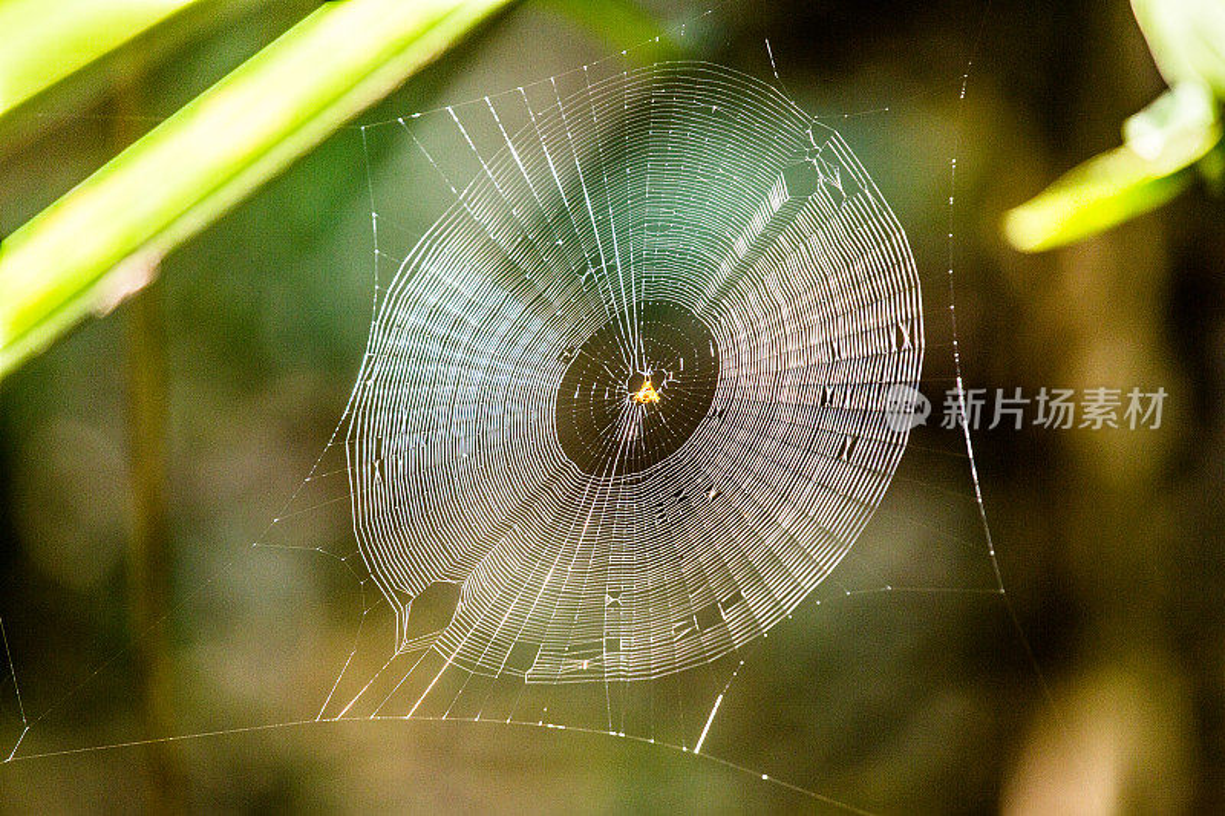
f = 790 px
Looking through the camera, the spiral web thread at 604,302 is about 223 millimeters away.
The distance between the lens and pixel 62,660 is 211 millimeters.
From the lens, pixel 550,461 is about 228 millimeters away.
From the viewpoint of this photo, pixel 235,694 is 218 millimeters away.
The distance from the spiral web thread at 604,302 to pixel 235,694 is 149 millimeters.
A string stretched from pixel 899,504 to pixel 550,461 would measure 97 millimeters.
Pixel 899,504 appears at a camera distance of 212 millimeters.
